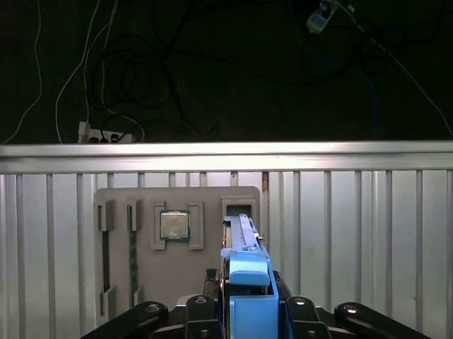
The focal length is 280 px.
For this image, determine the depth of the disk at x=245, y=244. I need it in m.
Roughly 0.16 m.
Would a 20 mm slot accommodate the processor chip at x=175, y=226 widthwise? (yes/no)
no
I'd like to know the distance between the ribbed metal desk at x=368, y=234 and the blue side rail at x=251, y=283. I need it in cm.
Best guess: 30 cm.
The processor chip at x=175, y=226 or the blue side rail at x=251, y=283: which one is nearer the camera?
I'd say the blue side rail.
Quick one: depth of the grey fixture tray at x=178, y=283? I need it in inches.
Depth: 14 in.
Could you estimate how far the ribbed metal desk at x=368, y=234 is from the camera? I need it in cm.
36 cm.
